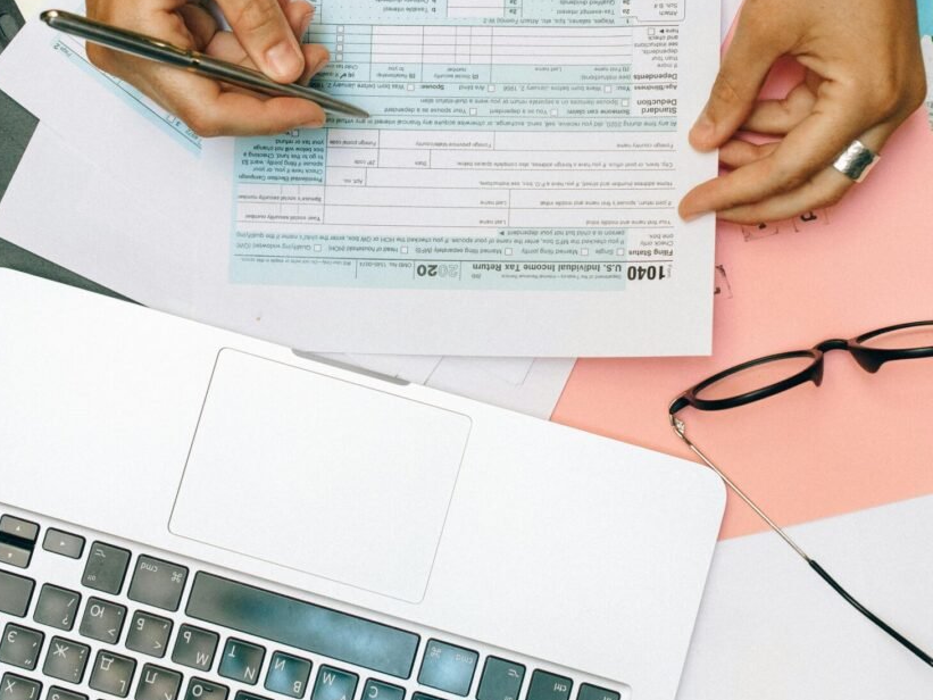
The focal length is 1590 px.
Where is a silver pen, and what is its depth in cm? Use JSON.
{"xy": [190, 61], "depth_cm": 59.9}
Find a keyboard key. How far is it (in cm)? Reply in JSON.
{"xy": [302, 624], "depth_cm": 64.0}
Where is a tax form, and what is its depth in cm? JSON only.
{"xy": [475, 68], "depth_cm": 66.2}
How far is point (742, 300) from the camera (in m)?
0.666
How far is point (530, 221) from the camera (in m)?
0.660
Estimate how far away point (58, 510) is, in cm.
64.5
